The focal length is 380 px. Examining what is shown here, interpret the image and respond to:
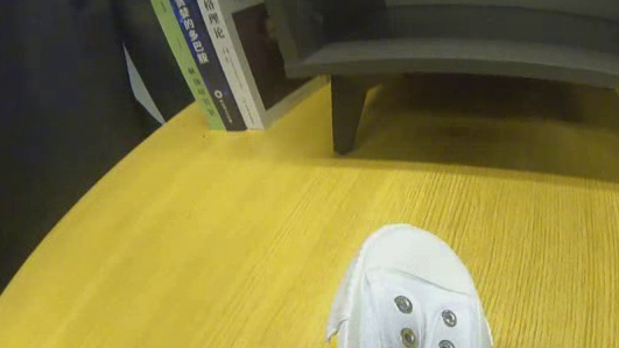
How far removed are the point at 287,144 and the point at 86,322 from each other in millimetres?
308

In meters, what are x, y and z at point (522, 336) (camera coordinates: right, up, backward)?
(0.129, -0.110, -0.186)

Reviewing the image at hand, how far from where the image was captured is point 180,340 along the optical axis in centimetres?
25.7

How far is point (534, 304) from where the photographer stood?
20.1 cm

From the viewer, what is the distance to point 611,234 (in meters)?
0.22

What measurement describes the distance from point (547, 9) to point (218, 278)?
0.50m

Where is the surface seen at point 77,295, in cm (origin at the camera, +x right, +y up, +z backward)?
(-26.0, -12.6, -34.3)

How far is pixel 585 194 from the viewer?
10.30 inches

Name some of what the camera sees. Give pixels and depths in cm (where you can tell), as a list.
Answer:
- wooden tabletop (211, 295): 28.6 cm
- white canvas shoe (413, 329)
- dark grey shoe cabinet (486, 51): 25.0 cm

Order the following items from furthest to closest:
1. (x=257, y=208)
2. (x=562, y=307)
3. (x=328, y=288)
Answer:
(x=257, y=208) > (x=328, y=288) > (x=562, y=307)

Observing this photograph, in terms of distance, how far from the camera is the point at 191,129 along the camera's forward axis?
575 mm

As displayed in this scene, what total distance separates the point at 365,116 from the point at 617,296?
35.1cm

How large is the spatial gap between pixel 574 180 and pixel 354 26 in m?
0.28

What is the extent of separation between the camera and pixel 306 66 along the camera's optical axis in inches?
11.60

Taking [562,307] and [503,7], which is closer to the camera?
[562,307]

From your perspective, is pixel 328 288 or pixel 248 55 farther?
pixel 248 55

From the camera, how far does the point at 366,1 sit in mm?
414

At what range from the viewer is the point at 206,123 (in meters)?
0.57
